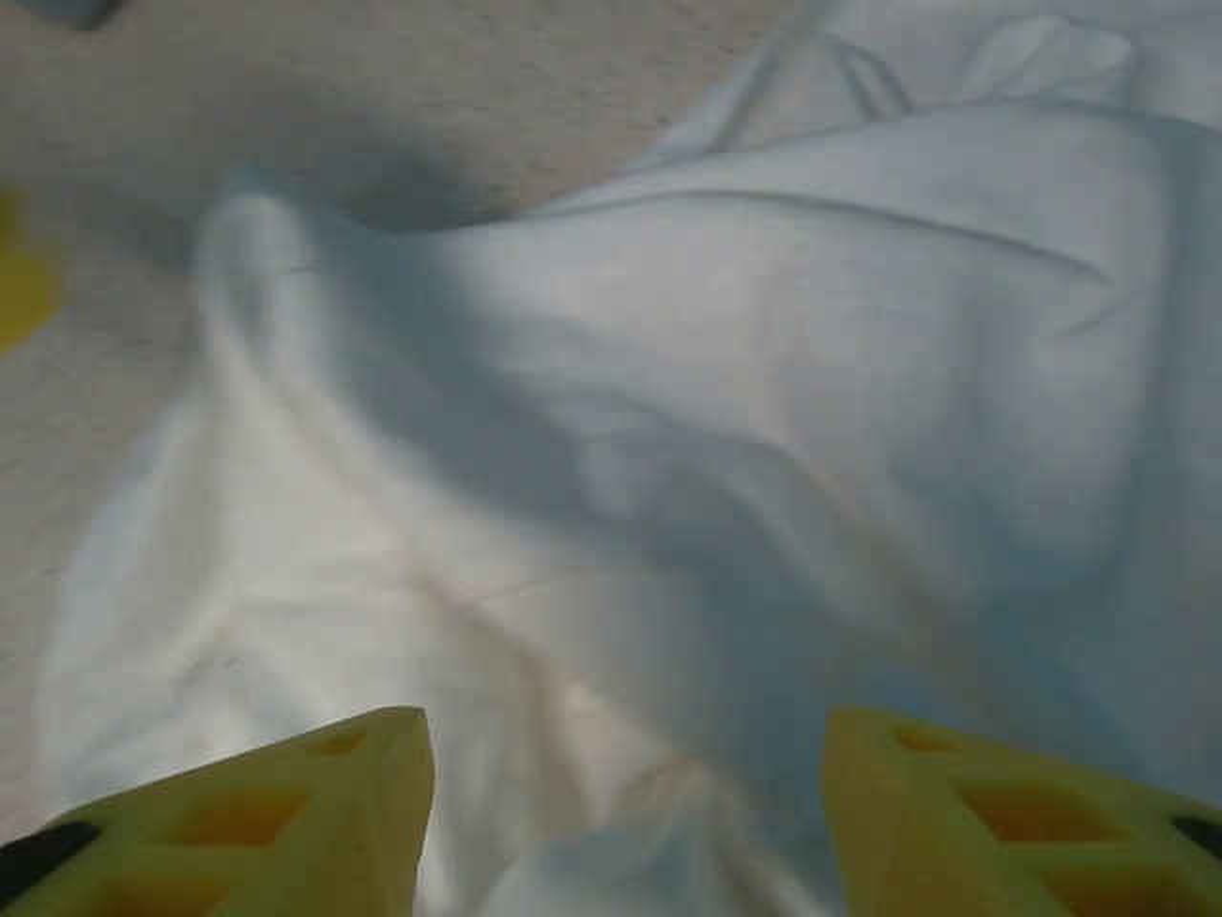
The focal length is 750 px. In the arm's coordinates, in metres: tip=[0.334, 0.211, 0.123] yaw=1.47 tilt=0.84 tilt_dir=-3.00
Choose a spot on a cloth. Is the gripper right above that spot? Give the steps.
Cloth: at (821, 411)
Where the gripper would land: (732, 739)
Gap right in the image ≈ 0.029 m
Gap up in the image ≈ 0.069 m
Image right, in the arm's axes = (cos(yaw), sin(yaw)) = (cos(1.47), sin(1.47)) = (0.101, 0.995)
Image up, in the arm's axes = (-sin(yaw), cos(yaw)) = (-0.995, 0.101)
Move = gap right × image right + gap up × image up = 0.029 × (0.101, 0.995) + 0.069 × (-0.995, 0.101) = (-0.066, 0.036) m
Target = tip + move = (0.334, 0.211) + (-0.066, 0.036) = (0.268, 0.247) m
Length of the move = √((-0.066)² + 0.036²) = 0.075 m
Lined up (within 0.02 m)? 0.075 ≥ 0.02, so no
